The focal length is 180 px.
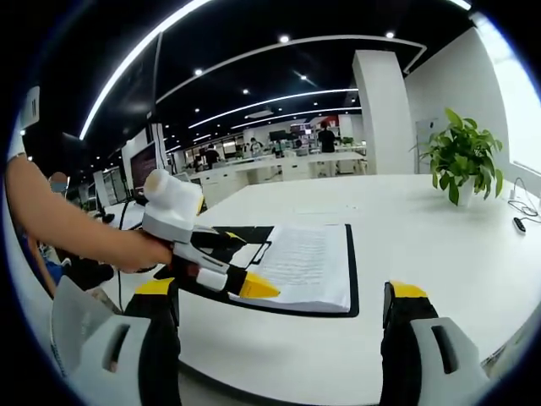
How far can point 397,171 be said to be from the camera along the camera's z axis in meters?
2.348

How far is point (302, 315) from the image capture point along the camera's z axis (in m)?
0.243

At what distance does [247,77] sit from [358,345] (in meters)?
4.600

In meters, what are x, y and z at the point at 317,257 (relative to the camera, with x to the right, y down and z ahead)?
(0.084, 0.105, 0.362)

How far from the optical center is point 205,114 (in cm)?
491.2

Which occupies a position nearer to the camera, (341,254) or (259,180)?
(341,254)

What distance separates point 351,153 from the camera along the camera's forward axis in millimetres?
2774

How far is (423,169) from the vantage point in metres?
2.556

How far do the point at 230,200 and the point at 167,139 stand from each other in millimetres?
5834

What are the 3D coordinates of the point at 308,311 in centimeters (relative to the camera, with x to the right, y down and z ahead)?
(5.0, 16.5, 24.7)

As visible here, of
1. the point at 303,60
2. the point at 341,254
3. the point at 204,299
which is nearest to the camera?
the point at 204,299

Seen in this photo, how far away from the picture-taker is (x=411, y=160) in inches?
87.51

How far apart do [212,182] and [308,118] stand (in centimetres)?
459.8

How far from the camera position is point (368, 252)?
357mm

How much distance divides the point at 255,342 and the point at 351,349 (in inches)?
5.27

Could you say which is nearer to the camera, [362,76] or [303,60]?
[362,76]

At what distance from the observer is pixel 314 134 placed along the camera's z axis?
4964 millimetres

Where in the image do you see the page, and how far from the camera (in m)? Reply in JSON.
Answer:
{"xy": [308, 263], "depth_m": 0.348}
